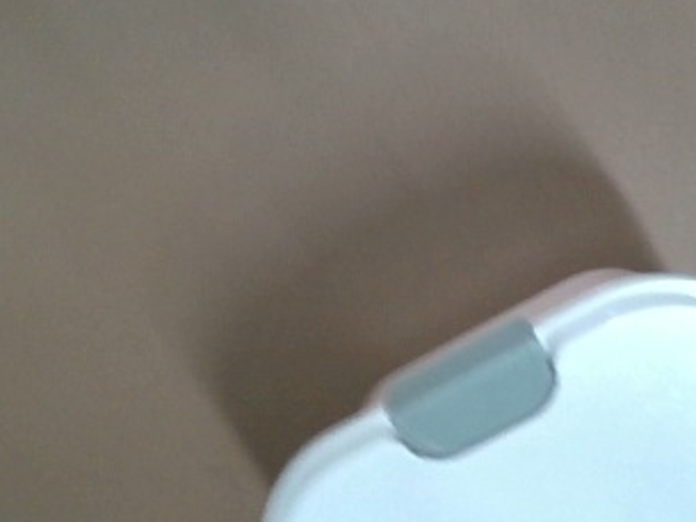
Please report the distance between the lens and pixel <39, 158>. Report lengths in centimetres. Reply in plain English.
49.6 cm from the camera.
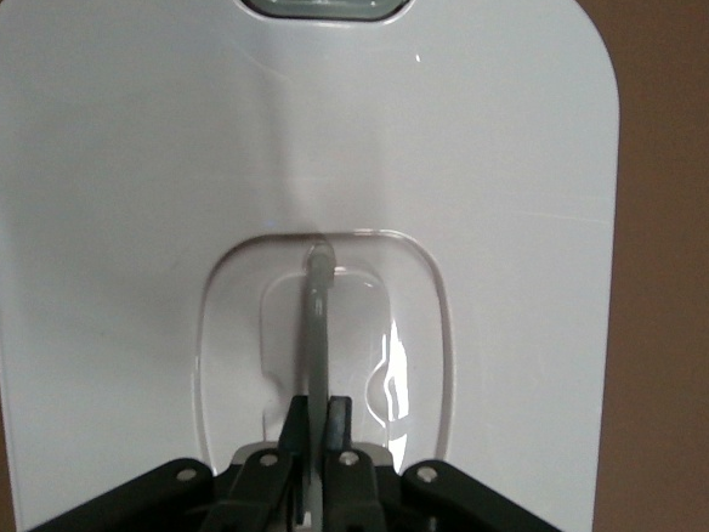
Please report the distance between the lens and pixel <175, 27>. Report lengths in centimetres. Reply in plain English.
15.2 cm from the camera.
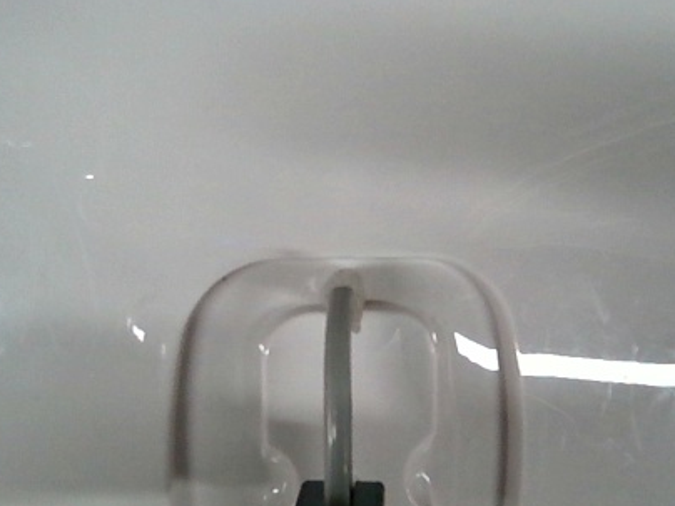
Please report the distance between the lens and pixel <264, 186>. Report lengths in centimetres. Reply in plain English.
17.3 cm from the camera.
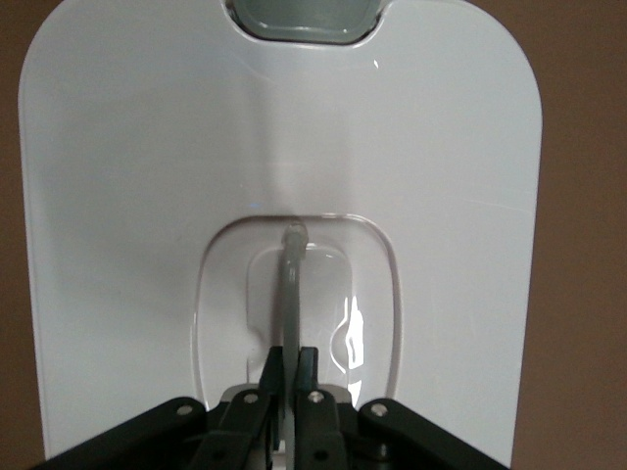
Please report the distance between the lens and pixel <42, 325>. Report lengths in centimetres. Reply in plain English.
16.6 cm from the camera.
